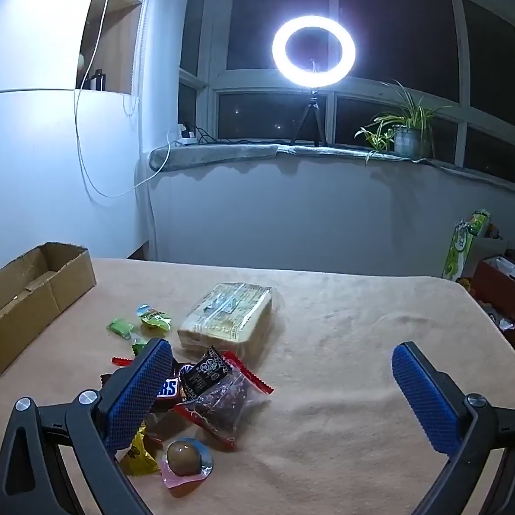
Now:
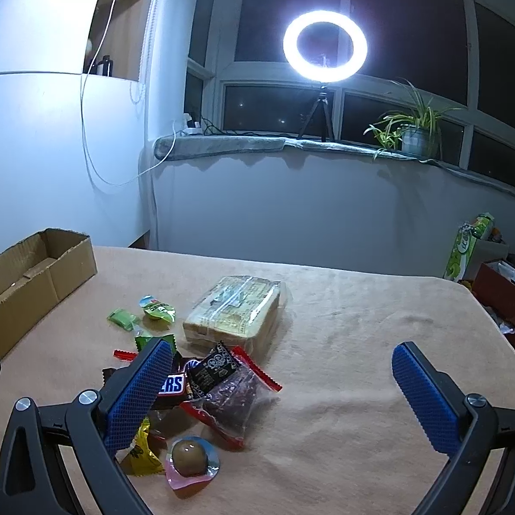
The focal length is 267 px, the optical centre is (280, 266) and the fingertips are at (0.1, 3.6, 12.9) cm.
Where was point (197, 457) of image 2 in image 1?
[190, 458]
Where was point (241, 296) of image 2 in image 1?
[234, 303]
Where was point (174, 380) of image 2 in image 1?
[168, 384]
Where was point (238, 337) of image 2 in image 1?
[230, 342]
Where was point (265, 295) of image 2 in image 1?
[257, 300]
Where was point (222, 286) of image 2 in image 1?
[215, 294]
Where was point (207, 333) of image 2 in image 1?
[201, 339]
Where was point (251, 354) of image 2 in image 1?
[243, 358]
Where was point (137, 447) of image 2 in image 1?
[134, 448]
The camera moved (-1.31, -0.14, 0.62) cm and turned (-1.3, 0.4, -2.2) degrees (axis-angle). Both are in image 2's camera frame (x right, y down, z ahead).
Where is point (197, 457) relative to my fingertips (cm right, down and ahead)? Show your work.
Same point in image 1: (190, 458)
Lens distortion: too large to triangulate
Estimated depth ≈ 14.9 cm
Right of the camera ≈ -6.0 cm
Down from the camera ≈ 13.9 cm
From the fingertips = (right, down, depth) - fingertips = (-6.0, 13.9, 14.9) - (0.1, 3.6, 12.9) = (-6.1, 10.3, 2.0) cm
If I closed now, would that point be between the fingertips? no
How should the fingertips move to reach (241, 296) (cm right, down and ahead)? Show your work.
Same point in image 1: (234, 303)
Lens distortion: too large to triangulate
Estimated depth ≈ 29.6 cm
Right of the camera ≈ -4.3 cm
Down from the camera ≈ 3.5 cm
From the fingertips = (right, down, depth) - fingertips = (-4.3, 3.5, 29.6) - (0.1, 3.6, 12.9) = (-4.4, -0.1, 16.7) cm
If I closed now, would that point be between the fingertips? no
